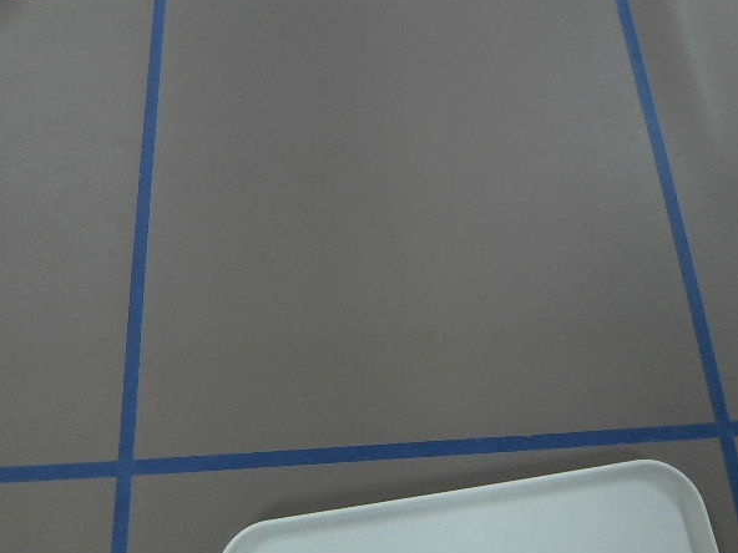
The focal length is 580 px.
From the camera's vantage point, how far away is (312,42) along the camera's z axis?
19.17 inches

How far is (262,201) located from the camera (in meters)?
0.442

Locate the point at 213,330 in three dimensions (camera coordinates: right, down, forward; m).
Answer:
(-0.109, 0.038, 0.410)

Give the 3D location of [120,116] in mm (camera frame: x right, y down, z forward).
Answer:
(-199, -128, 467)

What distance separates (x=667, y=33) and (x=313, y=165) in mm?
321

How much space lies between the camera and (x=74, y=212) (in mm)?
441

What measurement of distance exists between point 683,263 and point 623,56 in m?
0.184

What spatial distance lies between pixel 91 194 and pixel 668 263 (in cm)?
43.5

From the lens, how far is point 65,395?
398 mm

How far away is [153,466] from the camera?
382 millimetres

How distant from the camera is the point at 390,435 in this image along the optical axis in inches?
15.20

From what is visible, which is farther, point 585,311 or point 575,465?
point 585,311

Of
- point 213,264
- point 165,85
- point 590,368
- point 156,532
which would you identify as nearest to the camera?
point 156,532

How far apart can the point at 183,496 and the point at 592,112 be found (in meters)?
0.414

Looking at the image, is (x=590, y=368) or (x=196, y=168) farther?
(x=196, y=168)

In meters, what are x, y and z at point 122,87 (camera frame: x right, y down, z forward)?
(-0.201, -0.154, 0.475)

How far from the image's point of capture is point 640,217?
433 mm

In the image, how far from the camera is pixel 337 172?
1.471 feet

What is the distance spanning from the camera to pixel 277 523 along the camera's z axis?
0.364 m

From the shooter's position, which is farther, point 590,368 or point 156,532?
point 590,368

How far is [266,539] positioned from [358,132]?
30.0 cm

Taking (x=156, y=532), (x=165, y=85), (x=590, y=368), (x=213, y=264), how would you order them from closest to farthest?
(x=156, y=532), (x=590, y=368), (x=213, y=264), (x=165, y=85)

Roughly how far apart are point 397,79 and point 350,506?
328mm
